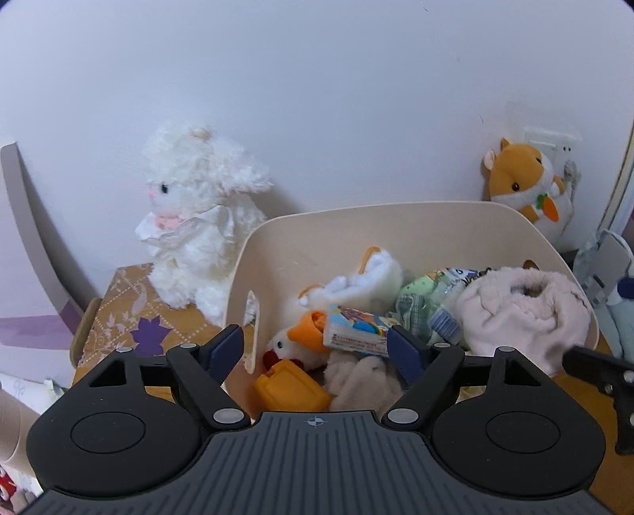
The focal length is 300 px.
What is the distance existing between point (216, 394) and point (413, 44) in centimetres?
37.1

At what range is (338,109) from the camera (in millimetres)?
315

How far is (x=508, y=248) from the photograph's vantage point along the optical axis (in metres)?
0.272

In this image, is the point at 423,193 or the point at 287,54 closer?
the point at 287,54

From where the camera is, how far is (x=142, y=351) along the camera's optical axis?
31.5 cm

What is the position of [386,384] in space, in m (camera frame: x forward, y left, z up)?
(0.200, -0.047, -0.086)

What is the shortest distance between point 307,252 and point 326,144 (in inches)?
5.72

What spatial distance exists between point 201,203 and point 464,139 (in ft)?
1.108

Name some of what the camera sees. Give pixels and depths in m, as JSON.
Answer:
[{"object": "cream bin", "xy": [396, 221], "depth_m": 0.282}, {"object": "green packet", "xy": [419, 293], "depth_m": 0.267}, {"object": "patterned gold box", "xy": [134, 317], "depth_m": 0.357}, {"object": "orange block", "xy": [291, 390], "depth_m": 0.200}]

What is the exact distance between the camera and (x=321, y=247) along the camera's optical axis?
0.297 metres

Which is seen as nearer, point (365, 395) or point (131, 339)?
point (365, 395)

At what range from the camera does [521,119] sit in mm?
319

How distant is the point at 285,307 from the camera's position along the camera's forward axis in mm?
320

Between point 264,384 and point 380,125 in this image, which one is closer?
point 264,384

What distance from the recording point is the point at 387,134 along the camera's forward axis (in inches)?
13.08

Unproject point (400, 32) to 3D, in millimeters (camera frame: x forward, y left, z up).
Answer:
(246, -90, 268)

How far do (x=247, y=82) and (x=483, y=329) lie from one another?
1.137 ft

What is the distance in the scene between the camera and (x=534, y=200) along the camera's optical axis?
31.2cm
